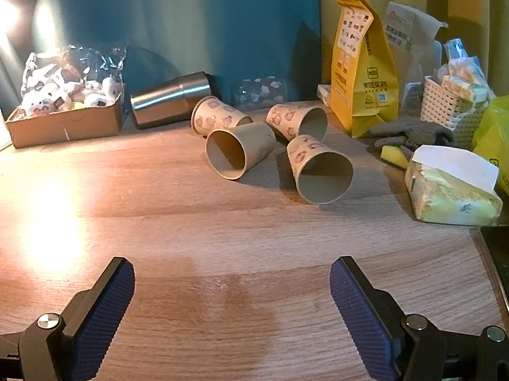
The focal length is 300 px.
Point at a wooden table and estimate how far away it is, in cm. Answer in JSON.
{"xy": [187, 230], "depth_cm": 33.9}
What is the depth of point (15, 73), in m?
0.53
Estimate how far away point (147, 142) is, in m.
0.53
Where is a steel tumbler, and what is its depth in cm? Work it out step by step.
Pixel: (170, 100)
Opposite edges: (167, 81), (181, 120)
Apparent size = √((181 - 167)² + (120 - 81)²) = 41 px
Physical size ≈ 8.1 cm
Distance from the camera = focal length × physical size / apparent size = 300 × 8.1 / 41 = 59.3 cm
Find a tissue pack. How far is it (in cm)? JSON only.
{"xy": [453, 190], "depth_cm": 28.9}
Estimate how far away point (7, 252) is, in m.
0.30
